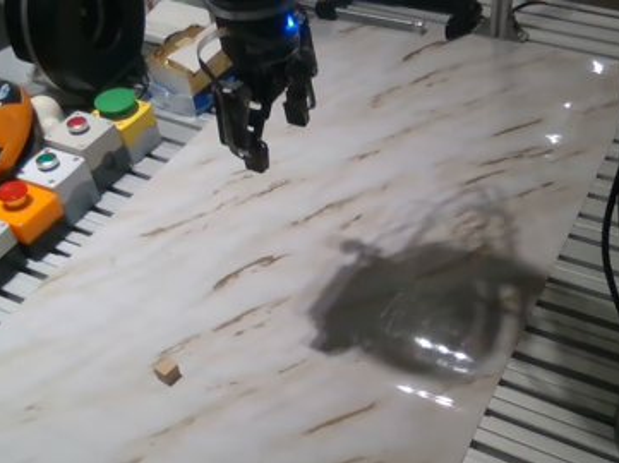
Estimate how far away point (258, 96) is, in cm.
76.7
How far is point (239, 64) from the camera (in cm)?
74.0
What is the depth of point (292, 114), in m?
0.868
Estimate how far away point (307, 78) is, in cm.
84.5
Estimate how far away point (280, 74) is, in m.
0.787
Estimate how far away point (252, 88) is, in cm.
75.3
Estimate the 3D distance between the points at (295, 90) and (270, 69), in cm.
7.5
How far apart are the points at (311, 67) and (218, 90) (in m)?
0.135
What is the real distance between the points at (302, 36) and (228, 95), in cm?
12.3
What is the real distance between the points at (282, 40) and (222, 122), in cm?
9.7
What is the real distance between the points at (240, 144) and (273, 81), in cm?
6.9
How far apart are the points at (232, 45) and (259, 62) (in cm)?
2.9
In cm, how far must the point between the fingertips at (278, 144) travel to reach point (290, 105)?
4.8
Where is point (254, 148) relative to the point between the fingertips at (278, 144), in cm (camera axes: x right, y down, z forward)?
-1.7, 1.4, -5.3
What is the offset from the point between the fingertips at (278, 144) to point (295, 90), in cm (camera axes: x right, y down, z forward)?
1.9, -5.7, -0.6
